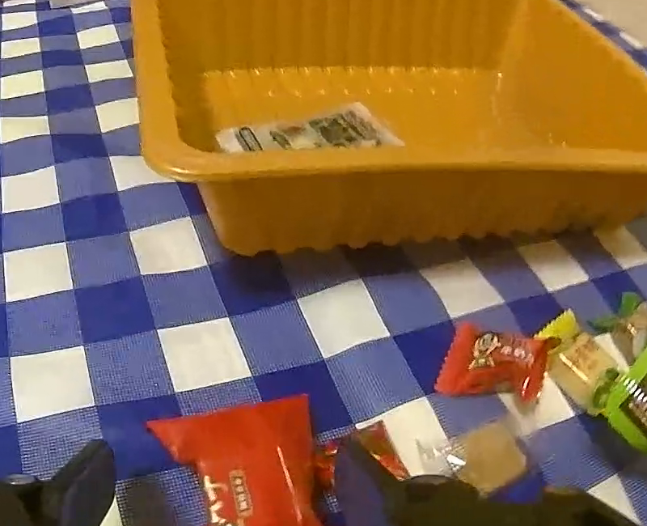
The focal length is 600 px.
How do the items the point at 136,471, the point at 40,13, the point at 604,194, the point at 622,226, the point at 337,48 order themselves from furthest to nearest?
the point at 40,13, the point at 337,48, the point at 622,226, the point at 604,194, the point at 136,471

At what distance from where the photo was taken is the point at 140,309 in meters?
0.218

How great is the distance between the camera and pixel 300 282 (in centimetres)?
23.7

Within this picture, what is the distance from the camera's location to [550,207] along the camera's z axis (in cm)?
25.5

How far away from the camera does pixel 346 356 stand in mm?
216

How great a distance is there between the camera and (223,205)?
20.9cm

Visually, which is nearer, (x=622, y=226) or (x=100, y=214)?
(x=100, y=214)

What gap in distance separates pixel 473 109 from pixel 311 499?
0.276 metres

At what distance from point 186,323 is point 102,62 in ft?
0.724

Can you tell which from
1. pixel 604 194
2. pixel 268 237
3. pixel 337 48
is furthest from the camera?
pixel 337 48

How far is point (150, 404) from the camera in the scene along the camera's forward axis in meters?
0.189

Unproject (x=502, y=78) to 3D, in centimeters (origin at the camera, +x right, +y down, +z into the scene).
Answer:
(12.7, -12.8, 39.3)

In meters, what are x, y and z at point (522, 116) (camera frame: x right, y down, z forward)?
(0.128, -0.093, 0.363)

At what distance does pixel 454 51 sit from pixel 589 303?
0.677ft

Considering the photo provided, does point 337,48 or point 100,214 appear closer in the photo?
point 100,214

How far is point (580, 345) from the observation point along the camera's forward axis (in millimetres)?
220

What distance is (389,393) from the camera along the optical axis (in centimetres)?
20.7

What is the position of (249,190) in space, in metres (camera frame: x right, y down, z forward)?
(-0.025, -0.025, 0.202)

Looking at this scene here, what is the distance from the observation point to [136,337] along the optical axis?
208 mm

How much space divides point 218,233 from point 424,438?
109 millimetres

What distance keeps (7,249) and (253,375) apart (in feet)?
0.388

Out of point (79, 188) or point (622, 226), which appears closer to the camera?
point (79, 188)

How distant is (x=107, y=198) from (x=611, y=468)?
9.36 inches
